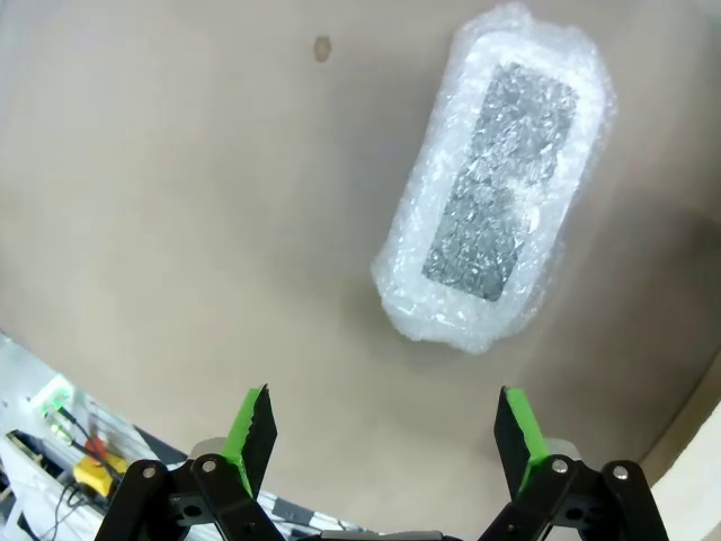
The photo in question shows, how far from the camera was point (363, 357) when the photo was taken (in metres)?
0.272

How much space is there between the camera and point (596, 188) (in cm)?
20.9

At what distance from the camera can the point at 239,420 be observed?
0.372 ft

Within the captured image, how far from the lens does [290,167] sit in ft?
0.779

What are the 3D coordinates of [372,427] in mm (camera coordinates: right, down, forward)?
(8, 111, 292)

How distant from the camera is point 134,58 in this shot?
0.227 meters

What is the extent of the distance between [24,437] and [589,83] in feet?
3.757

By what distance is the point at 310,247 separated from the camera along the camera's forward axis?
252mm

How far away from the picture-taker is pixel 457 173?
17.4cm

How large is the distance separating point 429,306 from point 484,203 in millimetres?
56

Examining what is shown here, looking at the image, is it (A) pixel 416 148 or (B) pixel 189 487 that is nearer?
(B) pixel 189 487

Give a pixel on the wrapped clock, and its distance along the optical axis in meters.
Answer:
(496, 192), 0.173 meters

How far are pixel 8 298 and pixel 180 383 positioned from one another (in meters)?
0.252

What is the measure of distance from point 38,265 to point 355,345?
0.312m

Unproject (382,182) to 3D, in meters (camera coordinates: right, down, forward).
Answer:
(0.012, -0.056, 0.231)

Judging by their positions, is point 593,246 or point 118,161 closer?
point 593,246

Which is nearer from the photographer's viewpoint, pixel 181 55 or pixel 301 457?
pixel 181 55

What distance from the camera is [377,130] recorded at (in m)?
0.221
